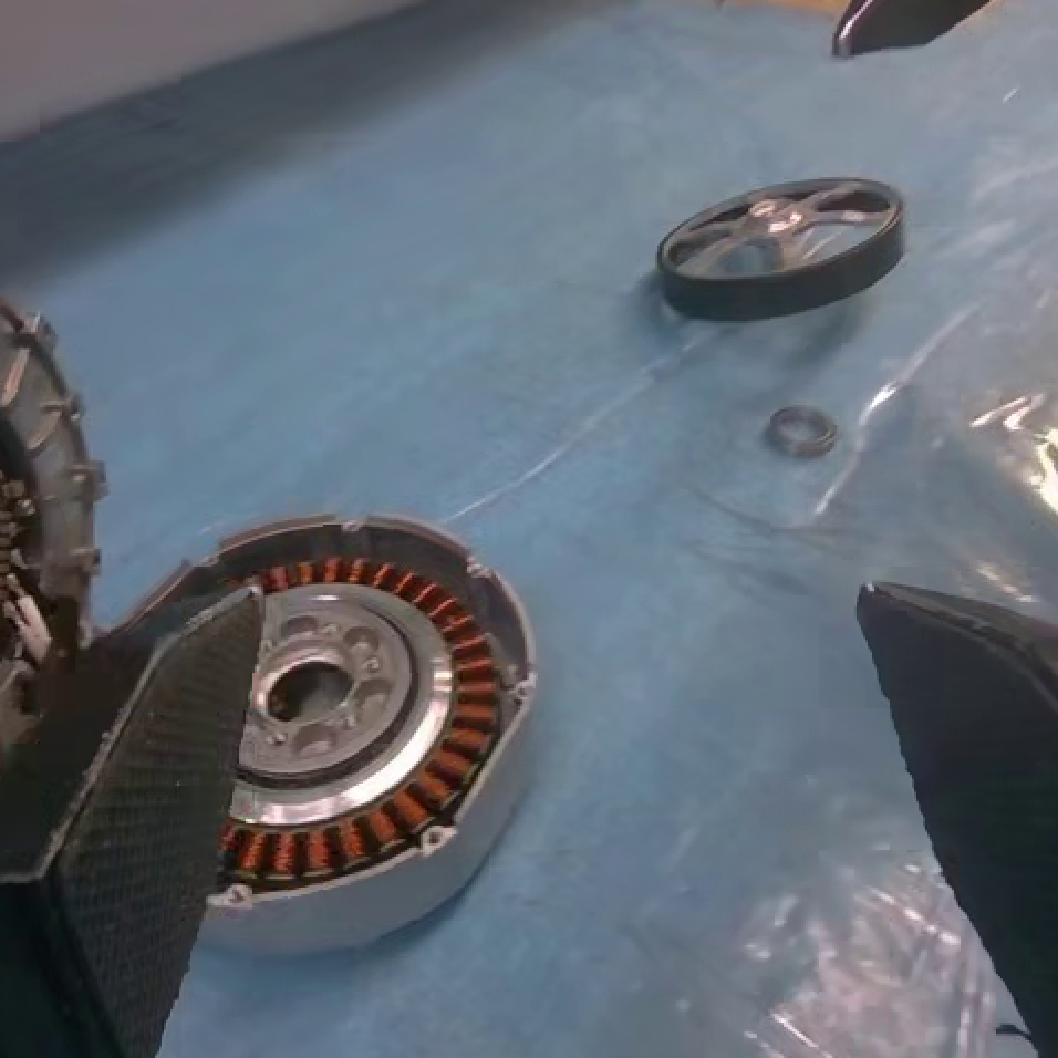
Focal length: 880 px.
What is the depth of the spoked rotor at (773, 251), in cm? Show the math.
Actual size ~ 8.3 cm
Endpoints: (660, 274), (904, 226)
Apparent size = sqrt((904 - 660)**2 + (274 - 226)**2) = 249 px
Depth = focal length * actual size / apparent size = 880 * 8.3 / 249 = 29.3 cm
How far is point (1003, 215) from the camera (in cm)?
36.4
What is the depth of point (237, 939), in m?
0.156
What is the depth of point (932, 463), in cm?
26.0
